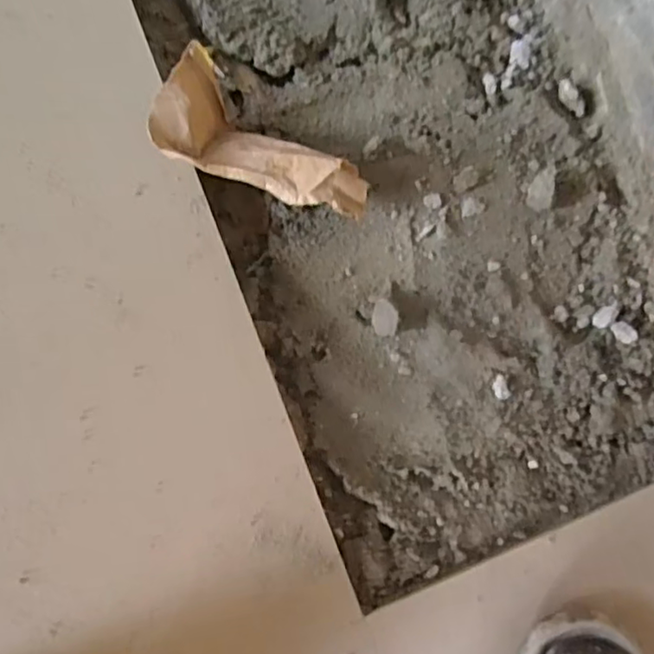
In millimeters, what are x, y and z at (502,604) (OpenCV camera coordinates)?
(136, 215, 479)

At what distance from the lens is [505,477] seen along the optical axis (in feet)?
1.666

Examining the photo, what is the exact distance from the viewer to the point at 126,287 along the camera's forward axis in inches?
18.50

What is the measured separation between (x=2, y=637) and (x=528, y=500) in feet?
1.332

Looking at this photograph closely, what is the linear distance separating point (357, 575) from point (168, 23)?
493mm

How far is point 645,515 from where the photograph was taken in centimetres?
50.2

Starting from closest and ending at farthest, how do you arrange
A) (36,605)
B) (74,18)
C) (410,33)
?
(36,605), (74,18), (410,33)

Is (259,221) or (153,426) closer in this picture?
(153,426)

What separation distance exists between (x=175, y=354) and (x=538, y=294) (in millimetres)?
310

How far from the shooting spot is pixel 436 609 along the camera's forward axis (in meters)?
0.477

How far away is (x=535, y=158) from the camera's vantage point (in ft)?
1.778

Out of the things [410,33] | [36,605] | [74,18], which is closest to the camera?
[36,605]

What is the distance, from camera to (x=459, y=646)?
1.554ft

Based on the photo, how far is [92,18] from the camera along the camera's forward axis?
485mm

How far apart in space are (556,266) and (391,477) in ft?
0.766

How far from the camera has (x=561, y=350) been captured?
0.523 m

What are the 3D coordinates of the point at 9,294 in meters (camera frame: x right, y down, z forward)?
(-0.235, -0.024, 0.458)

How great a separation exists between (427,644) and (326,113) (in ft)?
1.436

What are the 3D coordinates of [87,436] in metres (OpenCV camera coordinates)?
(-0.175, 0.080, 0.453)

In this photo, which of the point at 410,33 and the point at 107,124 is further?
the point at 410,33

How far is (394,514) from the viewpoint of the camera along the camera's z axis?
0.495 m

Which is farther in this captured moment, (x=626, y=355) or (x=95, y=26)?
(x=626, y=355)

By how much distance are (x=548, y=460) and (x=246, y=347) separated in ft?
0.879
